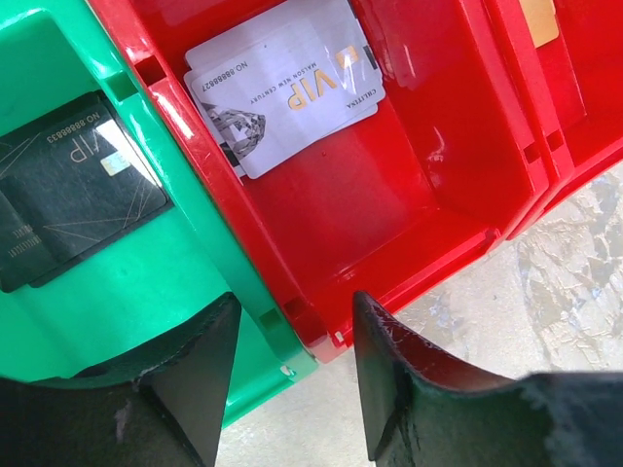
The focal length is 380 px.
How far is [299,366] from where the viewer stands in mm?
152

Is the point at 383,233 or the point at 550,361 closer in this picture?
the point at 383,233

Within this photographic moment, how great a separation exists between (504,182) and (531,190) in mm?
14

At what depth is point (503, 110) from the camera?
14.7 cm

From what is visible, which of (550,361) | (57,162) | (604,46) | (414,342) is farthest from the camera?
(550,361)

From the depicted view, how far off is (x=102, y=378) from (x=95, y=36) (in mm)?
97

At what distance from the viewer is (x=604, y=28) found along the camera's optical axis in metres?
0.213

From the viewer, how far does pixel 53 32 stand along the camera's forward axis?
0.114 meters

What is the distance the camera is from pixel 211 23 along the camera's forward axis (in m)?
0.181

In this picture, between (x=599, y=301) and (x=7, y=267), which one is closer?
(x=7, y=267)

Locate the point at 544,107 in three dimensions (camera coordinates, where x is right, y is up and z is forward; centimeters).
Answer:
(8.9, 5.1, 14.7)

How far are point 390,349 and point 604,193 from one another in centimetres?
26.2

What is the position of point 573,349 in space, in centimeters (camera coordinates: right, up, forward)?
(19.3, -8.4, 28.0)

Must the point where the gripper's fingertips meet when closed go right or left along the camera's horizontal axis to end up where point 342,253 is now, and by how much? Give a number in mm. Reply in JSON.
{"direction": "right", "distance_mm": 23}

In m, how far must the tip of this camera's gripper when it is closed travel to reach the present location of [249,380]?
0.057

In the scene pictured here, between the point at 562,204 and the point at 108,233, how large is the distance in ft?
0.919

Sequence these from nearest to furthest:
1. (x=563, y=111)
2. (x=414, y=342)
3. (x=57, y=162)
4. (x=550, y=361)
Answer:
(x=414, y=342)
(x=57, y=162)
(x=563, y=111)
(x=550, y=361)

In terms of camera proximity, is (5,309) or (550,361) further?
(550,361)

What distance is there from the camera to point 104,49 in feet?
0.358

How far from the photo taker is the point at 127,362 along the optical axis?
79 millimetres

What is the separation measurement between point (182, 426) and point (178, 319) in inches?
5.22

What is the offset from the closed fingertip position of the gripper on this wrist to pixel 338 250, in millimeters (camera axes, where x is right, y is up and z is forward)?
(21, 17, 71)

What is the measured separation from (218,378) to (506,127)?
0.463 ft

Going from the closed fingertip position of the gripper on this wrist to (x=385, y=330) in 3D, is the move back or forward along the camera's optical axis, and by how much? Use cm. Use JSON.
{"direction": "back", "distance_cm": 4.7}

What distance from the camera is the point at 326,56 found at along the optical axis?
7.83 inches

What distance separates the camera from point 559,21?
23.0 centimetres

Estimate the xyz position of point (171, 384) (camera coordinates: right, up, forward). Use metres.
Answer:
(-0.028, -0.029, 0.073)
